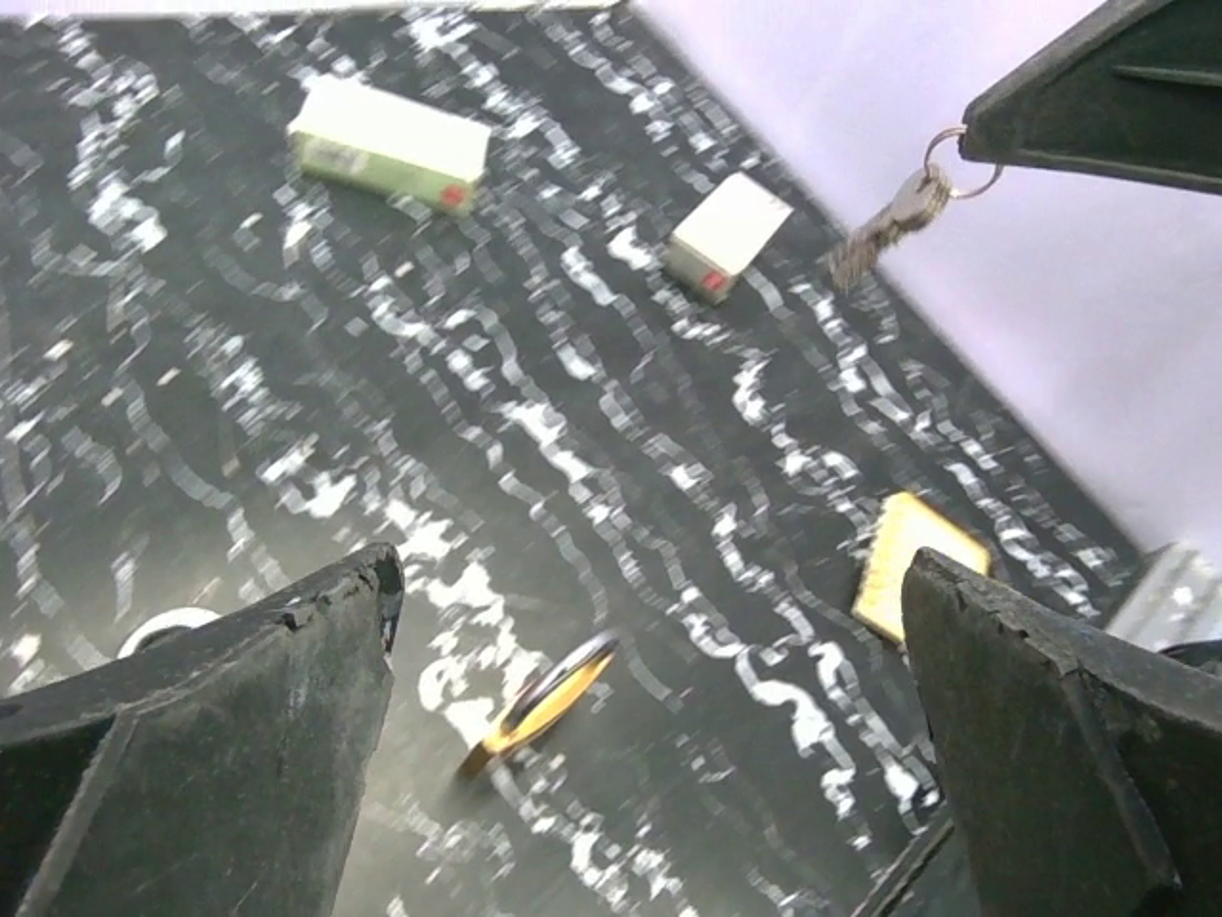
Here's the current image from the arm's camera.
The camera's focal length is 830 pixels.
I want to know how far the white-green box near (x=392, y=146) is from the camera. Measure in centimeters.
53 cm.
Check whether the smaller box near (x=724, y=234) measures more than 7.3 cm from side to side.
Nope.
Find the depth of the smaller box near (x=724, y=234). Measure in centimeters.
61 cm.
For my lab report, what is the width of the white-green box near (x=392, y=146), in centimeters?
7 cm.
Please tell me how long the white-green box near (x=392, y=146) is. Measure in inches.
5 in.
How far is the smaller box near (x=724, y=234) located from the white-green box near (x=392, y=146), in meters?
0.24 m.
